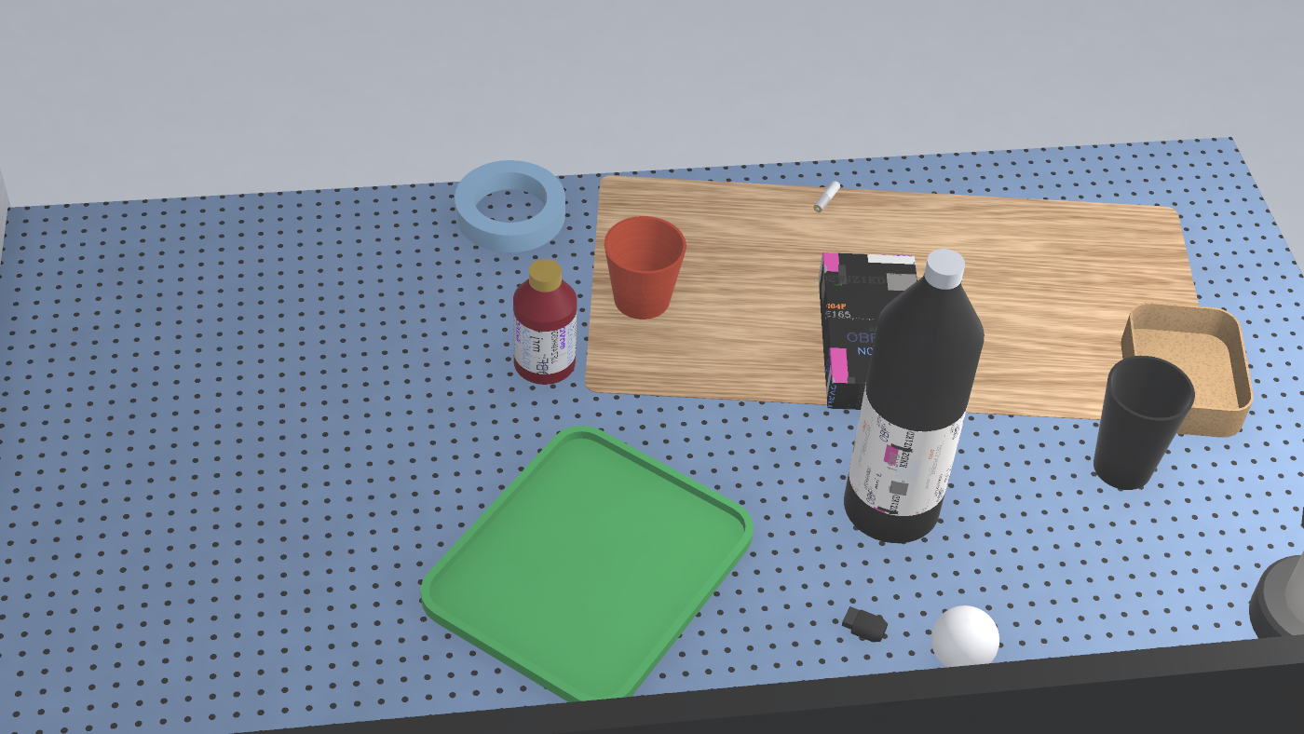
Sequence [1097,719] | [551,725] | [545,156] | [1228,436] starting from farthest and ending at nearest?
[545,156] > [1228,436] > [1097,719] > [551,725]

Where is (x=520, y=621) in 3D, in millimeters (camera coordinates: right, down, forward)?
(-113, 218, 1630)

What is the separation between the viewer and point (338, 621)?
1.625 meters

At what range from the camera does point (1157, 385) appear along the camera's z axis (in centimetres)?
173.8

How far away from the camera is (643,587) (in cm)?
166.0

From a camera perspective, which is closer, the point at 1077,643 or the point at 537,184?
the point at 1077,643

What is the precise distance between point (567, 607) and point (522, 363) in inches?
10.76

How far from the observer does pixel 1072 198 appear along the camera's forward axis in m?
2.031

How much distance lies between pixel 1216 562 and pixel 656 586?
0.507 m

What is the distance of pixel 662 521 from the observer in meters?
1.710

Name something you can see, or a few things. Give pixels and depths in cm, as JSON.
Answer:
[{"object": "cup", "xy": [644, 265], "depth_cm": 190.2}]

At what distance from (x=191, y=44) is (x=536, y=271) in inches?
74.41

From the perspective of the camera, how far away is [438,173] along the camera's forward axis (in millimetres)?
3220

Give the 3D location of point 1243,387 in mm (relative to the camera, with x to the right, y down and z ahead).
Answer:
(566, 20, 1822)

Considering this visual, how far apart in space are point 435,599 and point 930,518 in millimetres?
445

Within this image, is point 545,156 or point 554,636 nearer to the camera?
point 554,636

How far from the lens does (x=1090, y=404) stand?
1832 millimetres

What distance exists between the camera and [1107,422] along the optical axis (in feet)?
5.635
